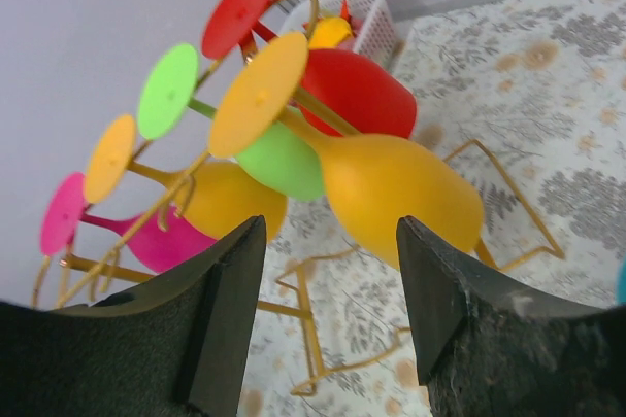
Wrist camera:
Once the photo is flipped left to right, which side of the frame holds the gold rack leg at (553, 249), right or left?
a. right b. left
Answer:
b. left
Would the gold rack leg at (553, 249) sit on the left once the photo is rotated through 180 degrees?
a. no b. yes
Answer:
b. yes
Of two statements, 'the floral cloth at (547, 76) is left of the centre' and 'the floral cloth at (547, 76) is right of the centre', which is true, the first or the second?
a. the second b. the first
Answer:
a. the second
